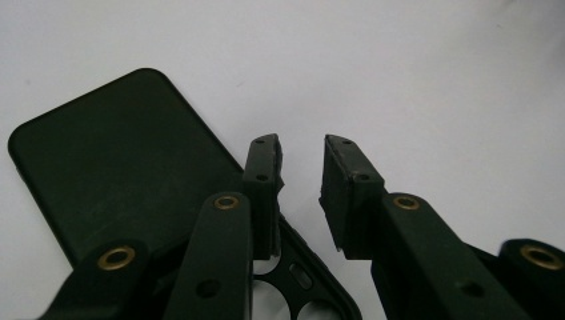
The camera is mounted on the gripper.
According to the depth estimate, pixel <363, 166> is 3.3 in from the camera.
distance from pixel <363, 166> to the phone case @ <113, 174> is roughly 4.2 in
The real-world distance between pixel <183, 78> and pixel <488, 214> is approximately 7.2 in.
